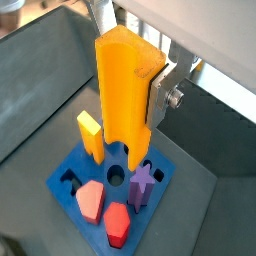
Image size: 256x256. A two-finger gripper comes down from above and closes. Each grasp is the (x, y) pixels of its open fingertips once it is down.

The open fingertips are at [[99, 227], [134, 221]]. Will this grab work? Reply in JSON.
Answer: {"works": true}

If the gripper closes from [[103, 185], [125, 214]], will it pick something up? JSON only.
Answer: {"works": false, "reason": "finger_hits_object"}

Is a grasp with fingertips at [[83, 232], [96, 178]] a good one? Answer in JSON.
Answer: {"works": true}

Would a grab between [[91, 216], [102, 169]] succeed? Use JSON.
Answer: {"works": false, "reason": "finger_hits_object"}

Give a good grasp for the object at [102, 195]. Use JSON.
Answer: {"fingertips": [[76, 214], [109, 188]]}

